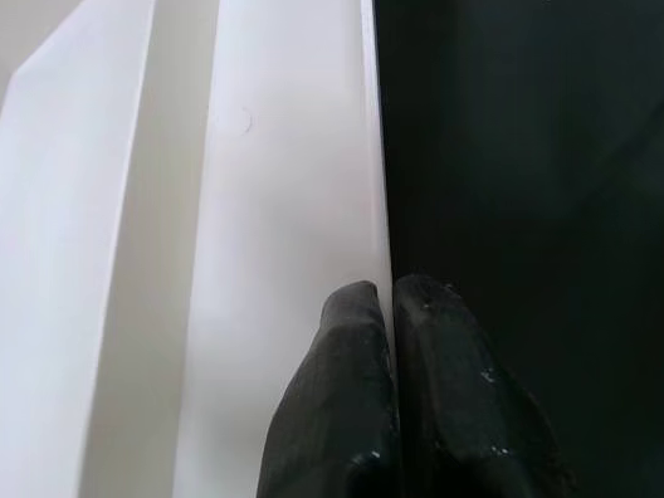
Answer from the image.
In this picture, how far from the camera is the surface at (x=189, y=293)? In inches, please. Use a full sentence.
The surface at (x=189, y=293) lies at roughly 5 in from the camera.
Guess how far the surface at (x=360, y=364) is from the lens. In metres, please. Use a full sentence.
The estimated depth of the surface at (x=360, y=364) from the camera is 0.06 m.
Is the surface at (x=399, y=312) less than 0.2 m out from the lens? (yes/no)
Yes.
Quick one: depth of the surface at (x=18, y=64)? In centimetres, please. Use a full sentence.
From the lens, the surface at (x=18, y=64) is about 26 cm away.
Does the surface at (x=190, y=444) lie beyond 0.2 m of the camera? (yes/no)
No.
